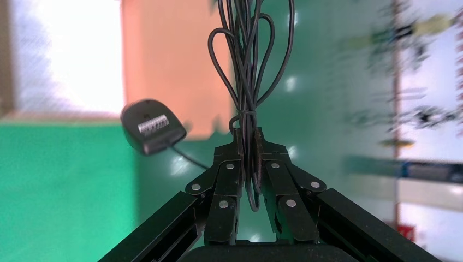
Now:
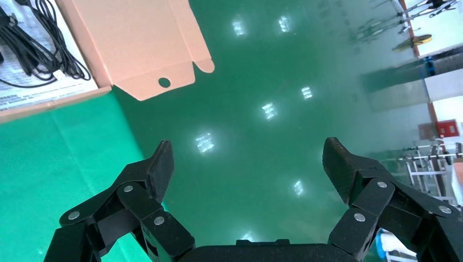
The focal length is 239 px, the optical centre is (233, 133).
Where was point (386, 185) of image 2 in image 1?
on the gripper
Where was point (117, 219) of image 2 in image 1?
on the gripper
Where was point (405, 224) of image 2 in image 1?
on the gripper
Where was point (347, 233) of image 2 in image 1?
on the gripper
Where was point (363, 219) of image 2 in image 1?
on the gripper
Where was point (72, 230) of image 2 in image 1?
on the gripper
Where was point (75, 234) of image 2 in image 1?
on the gripper
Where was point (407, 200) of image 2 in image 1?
on the gripper
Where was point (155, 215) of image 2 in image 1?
on the gripper
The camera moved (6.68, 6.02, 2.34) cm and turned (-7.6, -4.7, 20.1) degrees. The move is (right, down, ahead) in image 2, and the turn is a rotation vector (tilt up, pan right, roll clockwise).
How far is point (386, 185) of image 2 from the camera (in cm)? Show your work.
Match in image 1: it moves with the camera, so can't triangulate
Depth ≈ 9.9 cm
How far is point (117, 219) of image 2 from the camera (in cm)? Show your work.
Match in image 1: it moves with the camera, so can't triangulate
Depth ≈ 9.6 cm
